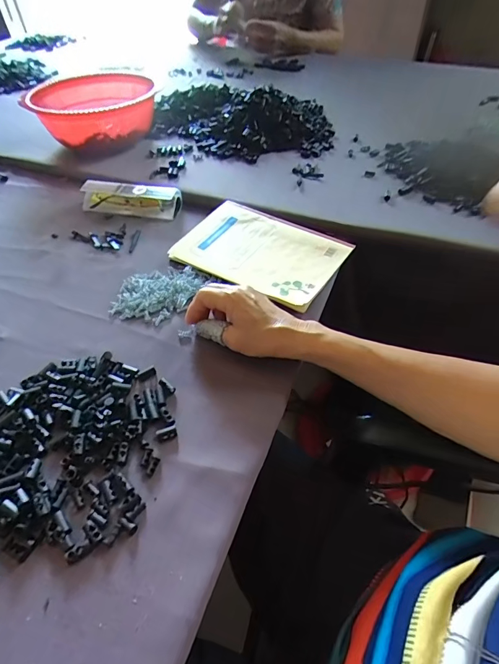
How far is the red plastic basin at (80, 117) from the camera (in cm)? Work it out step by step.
Edges: (21, 105), (155, 93)
True size ≈ 25.5 cm
Apparent size = √((155 - 21)² + (105 - 93)²) = 135 px
Focal length ≈ 390 px
Depth = focal length · true size / apparent size = 390 · 25.5 / 135 = 73.7 cm
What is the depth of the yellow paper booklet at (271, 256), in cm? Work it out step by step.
Edges: (168, 255), (354, 246)
True size ≈ 24.5 cm
Apparent size = √((354 - 168)² + (255 - 246)²) = 186 px
Depth = focal length · true size / apparent size = 390 · 24.5 / 186 = 51.4 cm
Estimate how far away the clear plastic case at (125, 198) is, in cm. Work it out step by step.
Edges: (80, 191), (182, 202)
True size ≈ 15.8 cm
Apparent size = √((182 - 80)² + (202 - 191)²) = 103 px
Depth = focal length · true size / apparent size = 390 · 15.8 / 103 = 59.8 cm
